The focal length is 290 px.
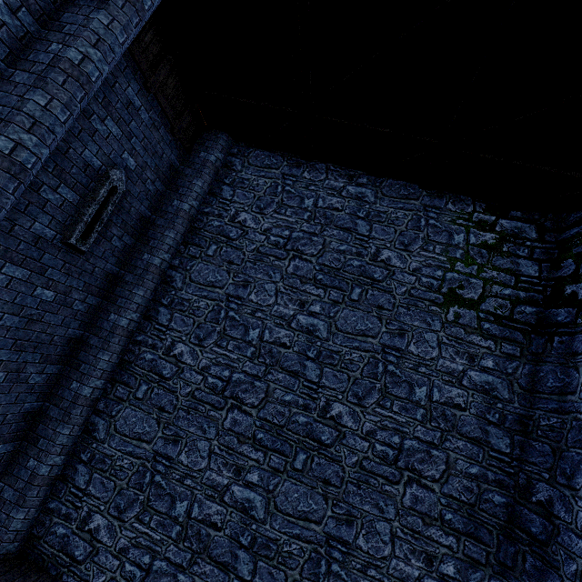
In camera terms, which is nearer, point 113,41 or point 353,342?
point 113,41

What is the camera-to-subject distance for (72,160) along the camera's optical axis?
4.86 meters

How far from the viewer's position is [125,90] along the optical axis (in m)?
5.34

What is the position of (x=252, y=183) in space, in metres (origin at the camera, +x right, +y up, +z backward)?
(-0.99, 2.76, -7.45)

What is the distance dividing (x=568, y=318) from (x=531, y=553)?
3.84 metres

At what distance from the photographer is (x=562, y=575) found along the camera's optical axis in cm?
392

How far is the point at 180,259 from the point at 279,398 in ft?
12.9

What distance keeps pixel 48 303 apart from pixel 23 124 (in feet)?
10.1

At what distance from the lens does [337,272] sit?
6.51 metres

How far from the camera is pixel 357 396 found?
5.69 meters

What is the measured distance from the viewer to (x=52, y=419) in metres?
5.73

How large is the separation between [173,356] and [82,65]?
4993 millimetres

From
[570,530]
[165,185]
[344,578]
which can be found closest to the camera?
[570,530]

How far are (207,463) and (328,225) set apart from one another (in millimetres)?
5613

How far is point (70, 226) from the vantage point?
16.9ft

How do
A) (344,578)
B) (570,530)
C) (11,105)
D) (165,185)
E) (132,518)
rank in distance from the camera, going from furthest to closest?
(165,185)
(132,518)
(344,578)
(570,530)
(11,105)

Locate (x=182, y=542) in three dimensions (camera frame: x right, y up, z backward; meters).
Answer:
(-1.94, -4.50, -5.21)

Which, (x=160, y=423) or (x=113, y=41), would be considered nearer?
(x=113, y=41)

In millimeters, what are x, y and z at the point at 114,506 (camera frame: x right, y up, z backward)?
(-3326, -4062, -5473)

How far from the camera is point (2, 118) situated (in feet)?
11.4

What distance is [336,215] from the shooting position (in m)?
6.95

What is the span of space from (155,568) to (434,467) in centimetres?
524
